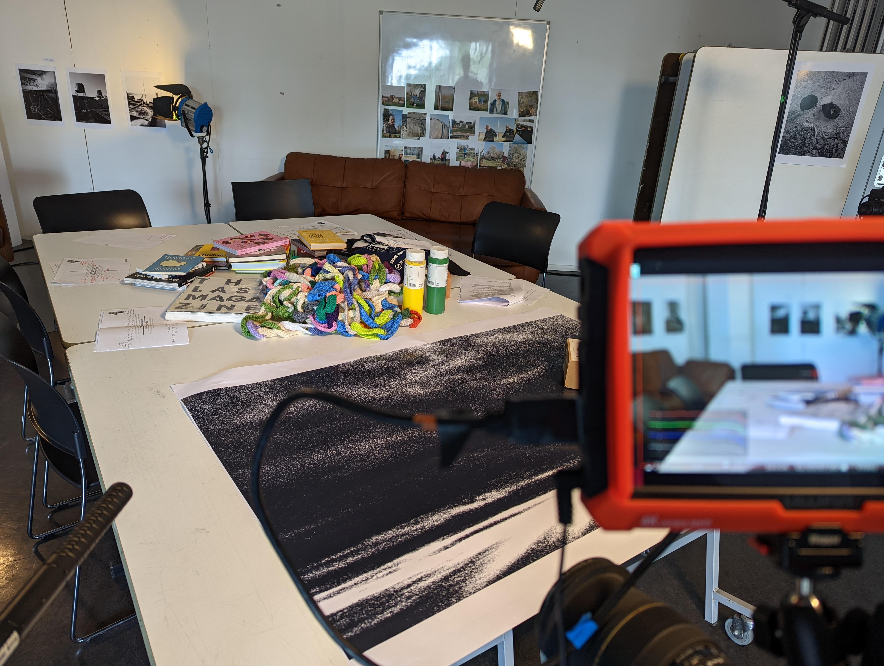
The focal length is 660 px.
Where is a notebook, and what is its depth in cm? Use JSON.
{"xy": [217, 299], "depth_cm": 167.2}
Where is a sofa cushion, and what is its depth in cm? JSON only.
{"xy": [350, 183], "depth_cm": 387.2}
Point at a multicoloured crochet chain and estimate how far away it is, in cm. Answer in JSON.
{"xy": [330, 299], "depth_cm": 155.1}
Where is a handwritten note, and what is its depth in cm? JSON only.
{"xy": [138, 330], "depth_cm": 150.1}
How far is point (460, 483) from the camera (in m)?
1.08
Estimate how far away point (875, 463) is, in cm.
64.2
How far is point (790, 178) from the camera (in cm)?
327.2
